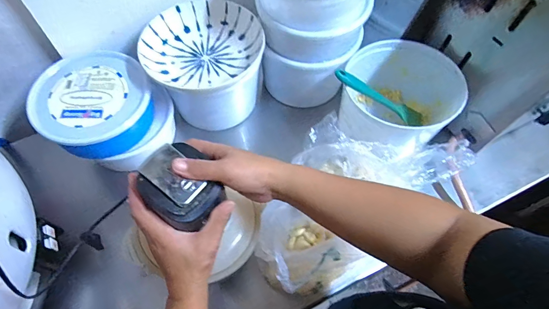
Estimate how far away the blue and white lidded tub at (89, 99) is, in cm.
60.2
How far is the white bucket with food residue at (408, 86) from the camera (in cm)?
62.8
